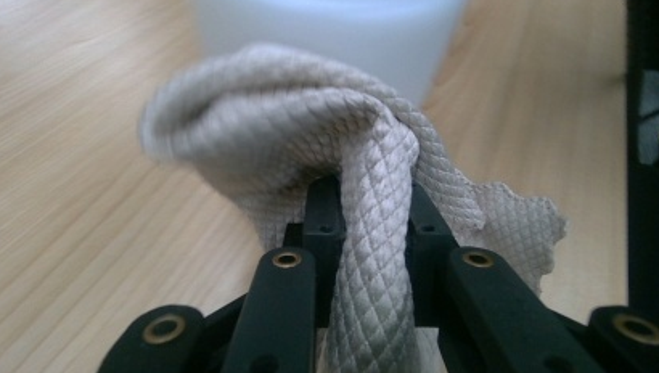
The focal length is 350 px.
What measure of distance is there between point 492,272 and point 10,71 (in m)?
0.279

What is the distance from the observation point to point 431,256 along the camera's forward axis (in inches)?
2.90

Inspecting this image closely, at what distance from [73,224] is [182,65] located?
12.0cm

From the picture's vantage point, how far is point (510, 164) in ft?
0.712

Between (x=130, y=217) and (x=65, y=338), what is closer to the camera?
(x=65, y=338)

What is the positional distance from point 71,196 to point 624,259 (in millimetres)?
292

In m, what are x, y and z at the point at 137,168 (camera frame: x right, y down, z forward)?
(-0.103, -0.010, 0.184)

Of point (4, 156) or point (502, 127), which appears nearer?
point (4, 156)

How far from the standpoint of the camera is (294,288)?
6.2 centimetres

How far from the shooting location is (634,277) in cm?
19.8

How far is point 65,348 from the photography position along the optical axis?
13.7cm

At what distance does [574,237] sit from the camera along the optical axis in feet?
0.639

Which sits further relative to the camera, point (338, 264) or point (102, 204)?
point (102, 204)

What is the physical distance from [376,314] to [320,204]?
0.098 ft

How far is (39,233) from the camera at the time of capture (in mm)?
159

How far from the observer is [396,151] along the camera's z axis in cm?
8.2

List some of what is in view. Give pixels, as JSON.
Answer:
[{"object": "bunched beige woven cloth", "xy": [291, 129]}, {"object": "cup", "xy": [331, 32]}]

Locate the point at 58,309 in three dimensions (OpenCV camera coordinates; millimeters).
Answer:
(-114, 52, 144)
